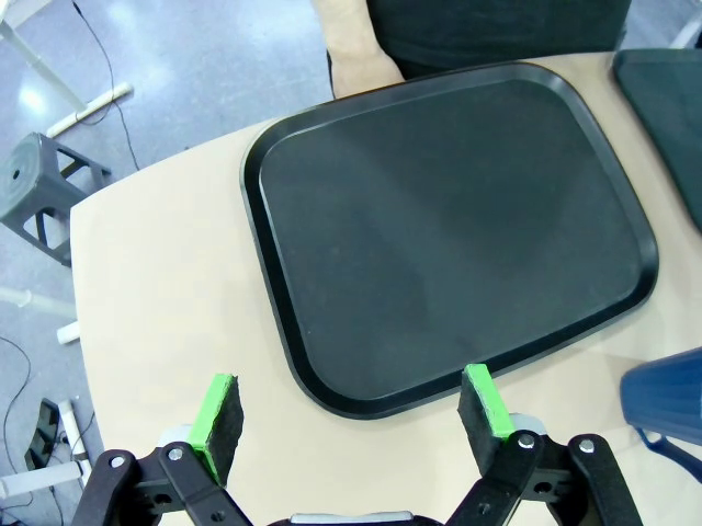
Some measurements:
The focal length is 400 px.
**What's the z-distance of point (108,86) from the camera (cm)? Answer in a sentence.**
Point (108,86) sits about 146.2 centimeters away.

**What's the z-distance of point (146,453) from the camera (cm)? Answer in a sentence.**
Point (146,453) sits about 28.3 centimeters away.

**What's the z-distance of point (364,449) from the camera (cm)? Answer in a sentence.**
Point (364,449) sits about 28.1 centimeters away.

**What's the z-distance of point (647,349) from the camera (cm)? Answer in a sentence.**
Point (647,349) sits about 28.5 centimeters away.

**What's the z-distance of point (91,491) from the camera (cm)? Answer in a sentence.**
Point (91,491) sits about 7.1 centimeters away.

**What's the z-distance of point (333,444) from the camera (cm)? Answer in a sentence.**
Point (333,444) sits about 28.3 centimeters away.

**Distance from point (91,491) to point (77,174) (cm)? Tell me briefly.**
Estimated: 171.1 centimeters.

